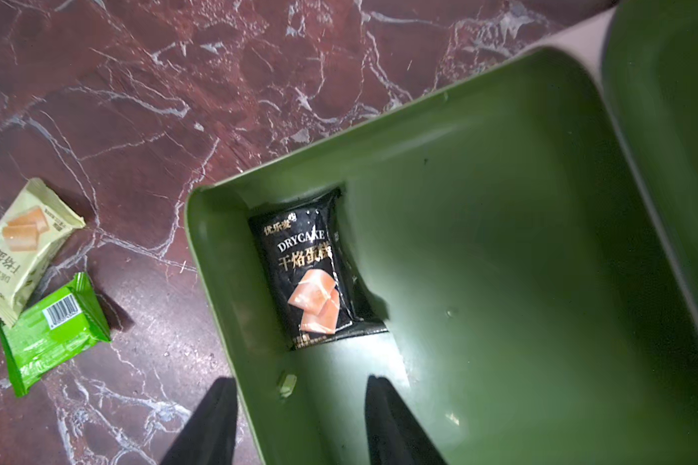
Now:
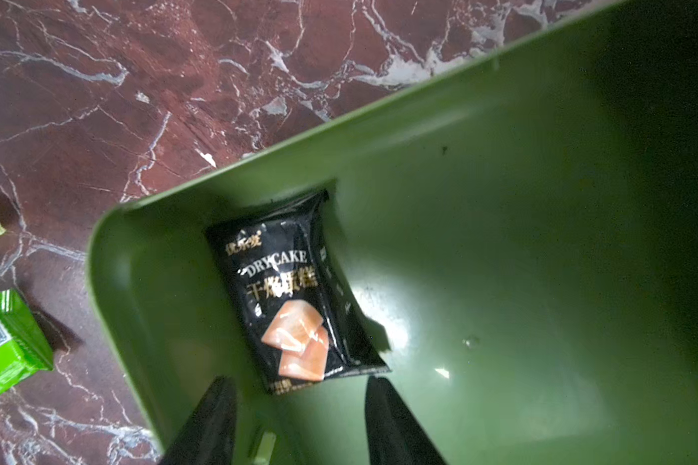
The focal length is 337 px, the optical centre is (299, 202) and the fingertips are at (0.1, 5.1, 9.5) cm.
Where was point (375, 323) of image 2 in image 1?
[375, 296]
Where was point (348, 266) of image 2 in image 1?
[355, 248]
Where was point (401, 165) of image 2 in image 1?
[394, 172]
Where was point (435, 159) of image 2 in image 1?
[419, 168]
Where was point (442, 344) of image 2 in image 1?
[428, 313]
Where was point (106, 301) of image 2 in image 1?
[196, 247]
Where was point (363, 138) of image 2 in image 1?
[364, 150]
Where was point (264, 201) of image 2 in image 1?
[293, 199]
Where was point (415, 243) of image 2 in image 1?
[405, 231]
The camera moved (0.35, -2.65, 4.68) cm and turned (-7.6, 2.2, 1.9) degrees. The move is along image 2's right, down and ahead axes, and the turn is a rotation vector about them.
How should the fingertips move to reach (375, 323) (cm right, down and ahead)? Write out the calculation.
Same point in image 1: (375, 296)
Lens distortion: small
Without the rotation = (375, 296) rotated by (7.6, -2.2, -1.9) degrees = (362, 246)
Parallax in y = 246 - 323 = -77 px
Pixels from centre = 246 - 202 = 44 px
Depth = (focal length × move down - pixels from centre × move ahead) / parallax = (337 × (-2.65) - 44 × 4.68) / (-77) = (-893.05 - 205.92) / (-77) = -1098.97 / (-77) = 14.3 cm
Right of the camera ≈ 3.2 cm
Down from the camera ≈ 4.8 cm
Offset = (right, down, depth) - fingertips = (3.2, 4.8, 14.3) - (0.1, 5.1, 9.5) = (3.1, -0.3, 4.8) cm
If I closed now, would that point be between the fingertips? no
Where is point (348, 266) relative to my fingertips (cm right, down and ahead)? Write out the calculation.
Same point in image 1: (355, 248)
Lens distortion: small
Without the rotation = (355, 248) rotated by (7.6, -2.2, -1.9) degrees = (342, 201)
Parallax in y = 201 - 266 = -65 px
Pixels from centre = 201 - 202 = -1 px
Depth = (focal length × move down - pixels from centre × move ahead) / parallax = (337 × (-2.65) - (-1) × 4.68) / (-65) = (-893.05 - (-4.68)) / (-65) = -888.37 / (-65) = 13.7 cm
Right of the camera ≈ 2.0 cm
Down from the camera ≈ 2.4 cm
Offset = (right, down, depth) - fingertips = (2.0, 2.4, 13.7) - (0.1, 5.1, 9.5) = (1.9, -2.7, 4.2) cm
If I closed now, would that point be between the fingertips? no
